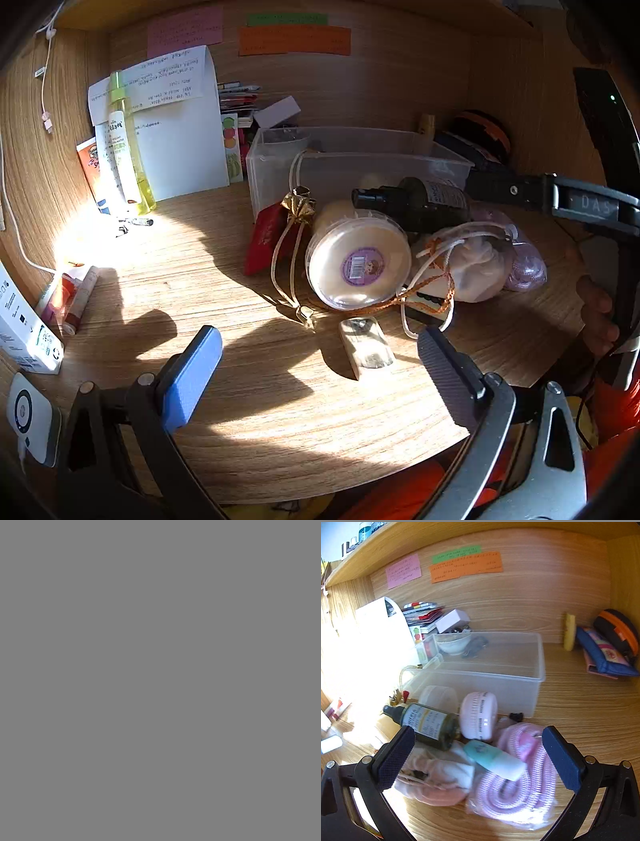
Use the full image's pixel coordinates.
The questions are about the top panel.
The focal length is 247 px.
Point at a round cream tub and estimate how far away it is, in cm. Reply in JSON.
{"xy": [358, 262], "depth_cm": 14.9}
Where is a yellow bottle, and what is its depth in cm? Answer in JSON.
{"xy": [124, 148], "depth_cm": 21.8}
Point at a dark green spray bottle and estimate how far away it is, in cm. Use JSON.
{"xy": [420, 202], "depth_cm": 14.7}
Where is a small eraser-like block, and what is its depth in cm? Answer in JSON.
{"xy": [366, 346], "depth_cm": 13.7}
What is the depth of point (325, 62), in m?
0.352
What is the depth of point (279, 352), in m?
0.145
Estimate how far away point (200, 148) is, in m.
0.294
